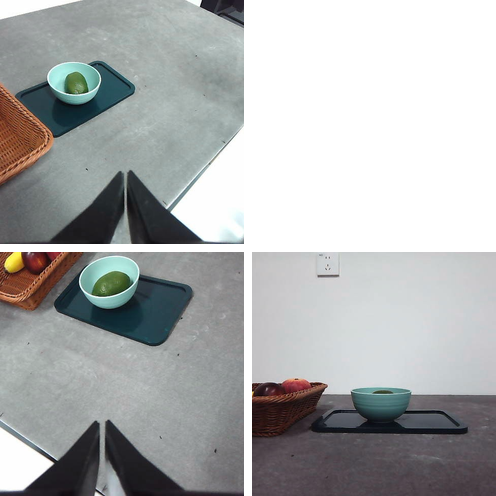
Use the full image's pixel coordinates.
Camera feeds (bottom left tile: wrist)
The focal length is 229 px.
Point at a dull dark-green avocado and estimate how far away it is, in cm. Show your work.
Position in the image: (110, 283)
Endpoints: (92, 289), (129, 277)
Span in the image = √((129 - 92)² + (289 - 277)²) = 39 px
True span ≈ 7.6 cm
Distance = focal length × true span / span in the image = 229 × 7.6 / 39 = 44.6 cm
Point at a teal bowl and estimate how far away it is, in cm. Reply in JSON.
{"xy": [102, 297], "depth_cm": 42.3}
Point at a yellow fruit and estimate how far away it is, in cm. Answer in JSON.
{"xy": [14, 261], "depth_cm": 55.9}
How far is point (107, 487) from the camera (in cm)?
31.7
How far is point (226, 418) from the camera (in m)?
0.335
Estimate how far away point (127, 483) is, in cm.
6.9
